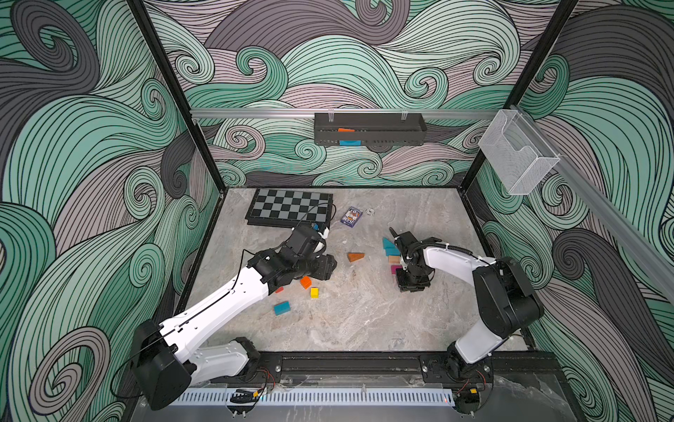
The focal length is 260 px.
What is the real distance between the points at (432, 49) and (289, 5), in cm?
45.9
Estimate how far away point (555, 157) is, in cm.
73.4
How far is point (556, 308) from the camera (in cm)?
77.5
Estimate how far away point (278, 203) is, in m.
1.12
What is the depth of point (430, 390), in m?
0.72
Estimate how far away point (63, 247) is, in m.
0.53
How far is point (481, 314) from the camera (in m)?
0.51
